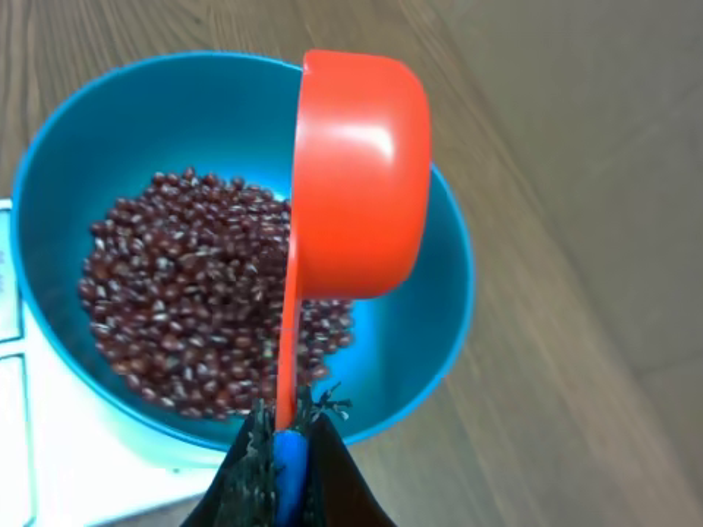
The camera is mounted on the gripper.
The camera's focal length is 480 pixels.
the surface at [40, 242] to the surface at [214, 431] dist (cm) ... 9.1
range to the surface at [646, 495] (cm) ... 30.9
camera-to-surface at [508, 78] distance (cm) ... 44.2
